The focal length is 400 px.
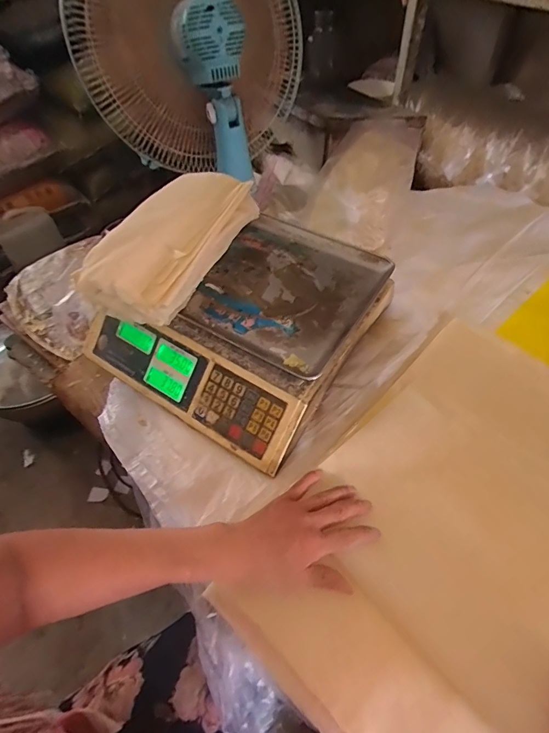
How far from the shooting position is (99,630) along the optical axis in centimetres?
87.1

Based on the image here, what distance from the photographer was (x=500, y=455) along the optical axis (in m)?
0.476

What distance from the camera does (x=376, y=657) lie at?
365 mm

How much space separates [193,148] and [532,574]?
0.874 metres

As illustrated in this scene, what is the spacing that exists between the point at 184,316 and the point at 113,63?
52.6 cm

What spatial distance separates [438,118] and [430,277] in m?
0.485

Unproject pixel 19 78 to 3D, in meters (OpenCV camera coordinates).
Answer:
(-0.806, -0.910, 1.254)

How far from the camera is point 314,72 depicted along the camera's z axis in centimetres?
130.5

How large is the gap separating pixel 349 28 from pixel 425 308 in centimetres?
119.6

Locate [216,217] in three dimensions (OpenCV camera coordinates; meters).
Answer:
(-0.073, -0.187, 0.498)

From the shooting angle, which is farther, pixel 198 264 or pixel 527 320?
pixel 527 320

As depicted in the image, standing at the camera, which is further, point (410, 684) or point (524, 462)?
point (524, 462)

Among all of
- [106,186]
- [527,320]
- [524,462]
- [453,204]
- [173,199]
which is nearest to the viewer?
[524,462]

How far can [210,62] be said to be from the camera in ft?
2.065

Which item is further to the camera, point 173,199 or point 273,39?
point 273,39

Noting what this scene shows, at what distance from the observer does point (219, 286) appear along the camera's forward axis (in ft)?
1.759

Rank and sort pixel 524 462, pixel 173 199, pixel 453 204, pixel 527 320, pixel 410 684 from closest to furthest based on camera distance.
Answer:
pixel 410 684, pixel 524 462, pixel 173 199, pixel 527 320, pixel 453 204

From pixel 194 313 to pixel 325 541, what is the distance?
306 mm

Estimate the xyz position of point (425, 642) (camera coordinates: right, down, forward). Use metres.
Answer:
(0.140, 0.256, 0.368)

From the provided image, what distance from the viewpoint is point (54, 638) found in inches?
33.78

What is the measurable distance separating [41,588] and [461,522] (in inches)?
16.31

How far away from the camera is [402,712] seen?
1.120 feet

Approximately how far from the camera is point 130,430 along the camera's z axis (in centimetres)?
52.5
